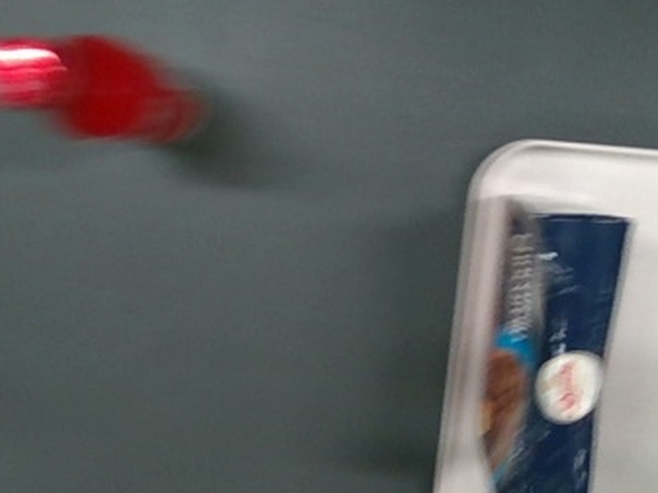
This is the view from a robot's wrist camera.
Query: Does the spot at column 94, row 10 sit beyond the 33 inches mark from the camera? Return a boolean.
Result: false
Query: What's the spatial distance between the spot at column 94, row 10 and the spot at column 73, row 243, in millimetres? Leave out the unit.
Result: 138
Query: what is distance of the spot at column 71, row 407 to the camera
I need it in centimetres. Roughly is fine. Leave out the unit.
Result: 49
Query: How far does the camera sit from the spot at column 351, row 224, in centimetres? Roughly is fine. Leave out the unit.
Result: 46
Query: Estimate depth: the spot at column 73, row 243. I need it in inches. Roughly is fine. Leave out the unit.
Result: 18
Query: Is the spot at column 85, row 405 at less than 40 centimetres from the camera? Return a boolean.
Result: false
